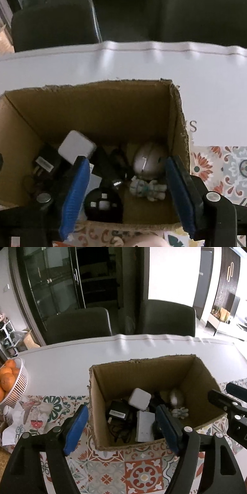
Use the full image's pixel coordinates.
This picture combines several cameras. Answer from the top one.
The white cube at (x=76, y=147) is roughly 0.046 m across.
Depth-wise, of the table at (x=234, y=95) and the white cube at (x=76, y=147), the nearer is the white cube.
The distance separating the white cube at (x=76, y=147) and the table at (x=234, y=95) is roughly 0.325 m.
